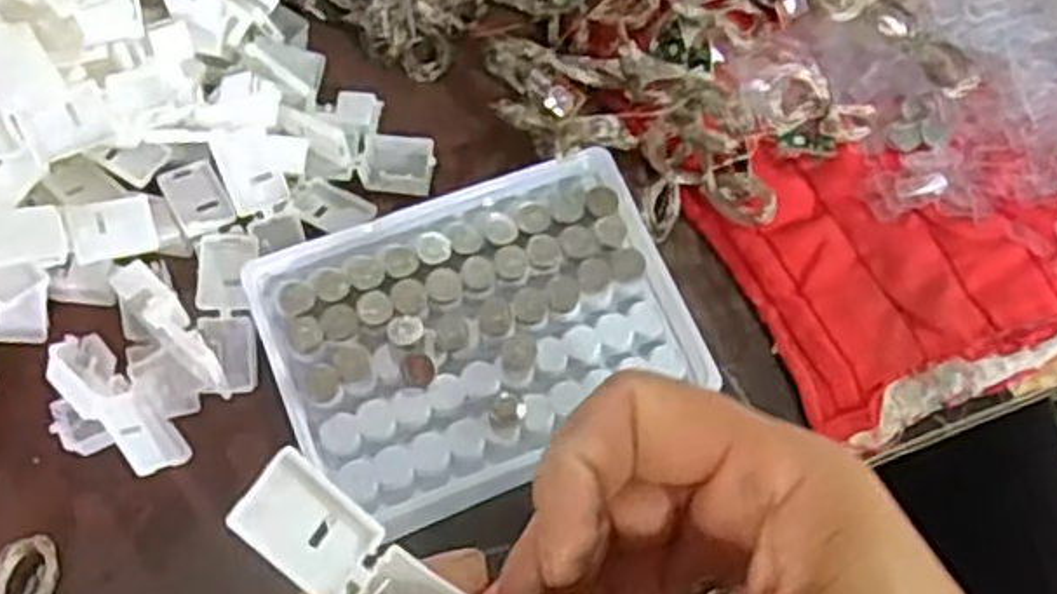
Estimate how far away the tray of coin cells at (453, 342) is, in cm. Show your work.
Edges: (289, 420), (664, 257)
Actual size ≈ 13.4 cm
Apparent size = √((664 − 289)² + (420 − 257)²) = 409 px
Focal length ≈ 1040 px
Depth = focal length × actual size / apparent size = 1040 × 13.4 / 409 = 34.1 cm
